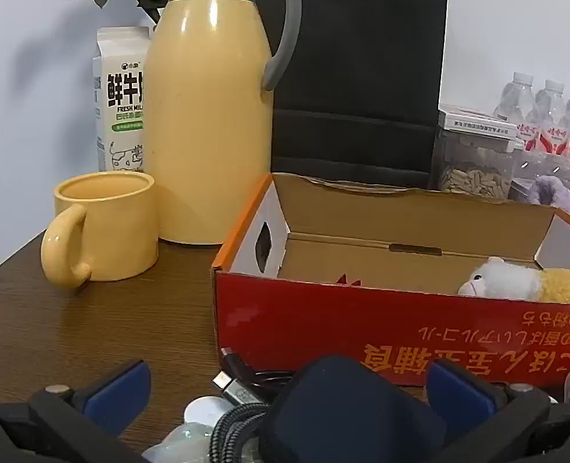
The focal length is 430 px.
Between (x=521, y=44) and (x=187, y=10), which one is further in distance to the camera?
(x=521, y=44)

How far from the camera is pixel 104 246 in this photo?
343 millimetres

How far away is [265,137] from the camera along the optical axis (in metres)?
0.44

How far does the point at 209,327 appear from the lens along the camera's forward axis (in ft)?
1.01

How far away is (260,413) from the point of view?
168 mm

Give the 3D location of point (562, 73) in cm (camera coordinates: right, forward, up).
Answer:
(45.9, 58.2, 27.1)

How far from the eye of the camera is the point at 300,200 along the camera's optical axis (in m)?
0.45

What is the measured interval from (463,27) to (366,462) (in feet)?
2.11

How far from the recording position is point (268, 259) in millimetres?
358

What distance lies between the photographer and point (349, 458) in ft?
0.46

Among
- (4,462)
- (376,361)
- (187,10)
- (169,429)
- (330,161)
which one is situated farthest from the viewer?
(330,161)

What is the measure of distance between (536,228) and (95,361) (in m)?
0.45

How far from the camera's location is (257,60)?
15.40 inches

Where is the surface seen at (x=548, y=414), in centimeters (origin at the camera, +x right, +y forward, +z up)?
(6.0, 7.9, -4.1)

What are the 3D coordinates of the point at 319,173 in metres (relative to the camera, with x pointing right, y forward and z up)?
(0.045, 0.565, 0.076)

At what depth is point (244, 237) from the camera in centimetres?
30.1

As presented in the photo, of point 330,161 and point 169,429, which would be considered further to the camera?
point 330,161

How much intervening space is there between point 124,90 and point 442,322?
43.9 cm

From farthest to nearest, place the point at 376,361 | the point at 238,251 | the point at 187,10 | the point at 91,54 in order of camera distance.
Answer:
the point at 91,54 → the point at 187,10 → the point at 238,251 → the point at 376,361

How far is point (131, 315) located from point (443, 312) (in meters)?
0.22

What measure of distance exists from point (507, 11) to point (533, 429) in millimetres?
691

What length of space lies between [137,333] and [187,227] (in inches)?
5.96
